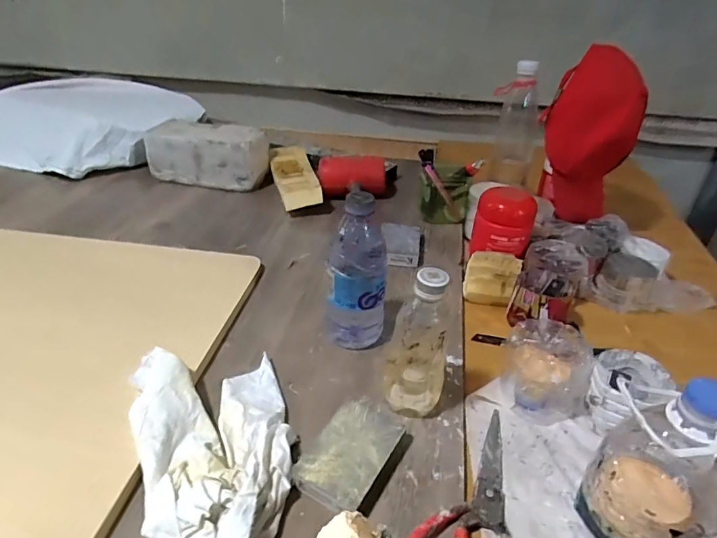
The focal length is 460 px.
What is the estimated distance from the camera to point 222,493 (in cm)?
36.8

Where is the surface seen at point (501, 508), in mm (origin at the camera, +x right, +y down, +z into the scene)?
(128, 214, 414)

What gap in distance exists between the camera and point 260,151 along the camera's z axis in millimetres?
916

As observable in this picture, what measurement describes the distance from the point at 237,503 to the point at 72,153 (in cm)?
83.0

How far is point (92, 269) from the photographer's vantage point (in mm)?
656

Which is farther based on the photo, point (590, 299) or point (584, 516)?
point (590, 299)

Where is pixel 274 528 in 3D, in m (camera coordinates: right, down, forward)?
(-0.069, 0.212, 0.379)

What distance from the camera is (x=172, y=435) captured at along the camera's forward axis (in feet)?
1.42

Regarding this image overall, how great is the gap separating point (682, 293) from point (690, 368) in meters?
0.14

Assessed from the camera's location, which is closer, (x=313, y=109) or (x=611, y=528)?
(x=611, y=528)

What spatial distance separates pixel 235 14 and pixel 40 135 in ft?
2.07

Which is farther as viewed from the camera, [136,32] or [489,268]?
[136,32]

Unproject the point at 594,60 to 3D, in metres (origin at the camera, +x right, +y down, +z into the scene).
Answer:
(0.343, -0.303, 0.673)

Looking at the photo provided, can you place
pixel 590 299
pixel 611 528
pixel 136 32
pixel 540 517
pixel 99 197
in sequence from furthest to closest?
pixel 136 32, pixel 99 197, pixel 590 299, pixel 540 517, pixel 611 528

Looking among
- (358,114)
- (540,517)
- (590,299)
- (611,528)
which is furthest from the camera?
(358,114)

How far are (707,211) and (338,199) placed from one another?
0.96 meters

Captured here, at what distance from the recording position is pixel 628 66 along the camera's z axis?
0.68m

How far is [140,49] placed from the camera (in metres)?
1.53

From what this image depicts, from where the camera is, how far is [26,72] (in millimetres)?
1276

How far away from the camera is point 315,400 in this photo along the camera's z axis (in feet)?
1.67

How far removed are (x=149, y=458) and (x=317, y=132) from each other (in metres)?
1.17

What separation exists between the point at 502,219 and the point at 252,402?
1.339 ft

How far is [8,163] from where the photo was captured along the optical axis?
967 millimetres
